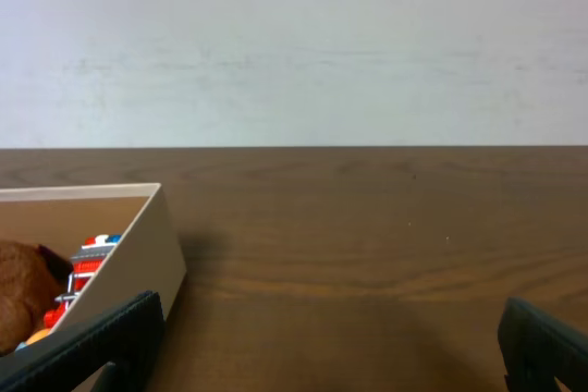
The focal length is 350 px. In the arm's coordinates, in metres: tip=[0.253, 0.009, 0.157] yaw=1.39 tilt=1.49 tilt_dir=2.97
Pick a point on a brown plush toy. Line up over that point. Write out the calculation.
Brown plush toy: at (25, 272)
Going straight down, the gripper lands: below the picture
Gap right in the picture ~ -0.234 m
Gap up in the picture ~ 0.133 m
Picture right, in the arm's axes = (cos(yaw), sin(yaw)) = (cos(1.39), sin(1.39)) = (0.180, 0.984)
Picture up, in the arm's axes = (-sin(yaw), cos(yaw)) = (-0.984, 0.180)
Move = gap right * picture right + gap up * picture up = -0.234 * (0.180, 0.984) + 0.133 * (-0.984, 0.180) = (-0.173, -0.206) m
New position = tip + move = (0.253, 0.009) + (-0.173, -0.206) = (0.080, -0.197) m
Distance to move = sqrt((-0.173)**2 + (-0.206)**2) = 0.269 m
Lined up already (within 0.02 m)? 0.269 >= 0.02, so no
